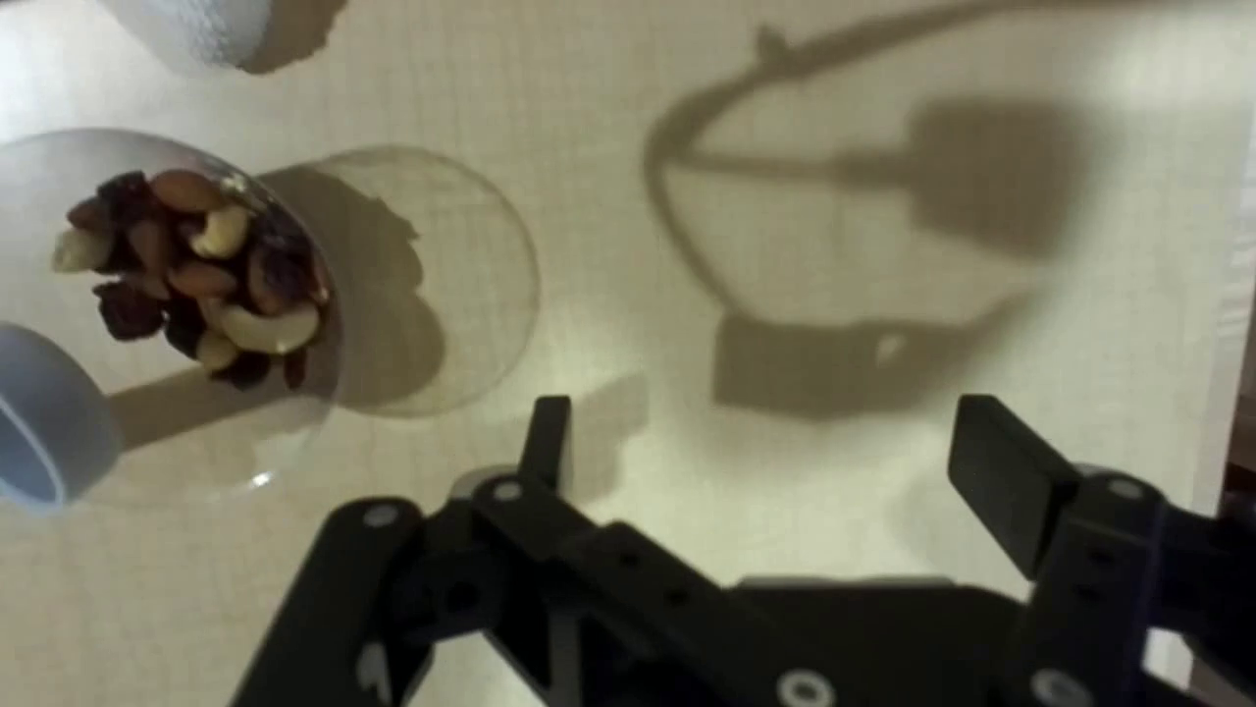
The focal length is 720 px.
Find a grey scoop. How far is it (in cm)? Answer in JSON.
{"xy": [53, 423], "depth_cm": 13.7}
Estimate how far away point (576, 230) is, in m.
0.242
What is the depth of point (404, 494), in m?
0.260
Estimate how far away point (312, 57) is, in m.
0.212
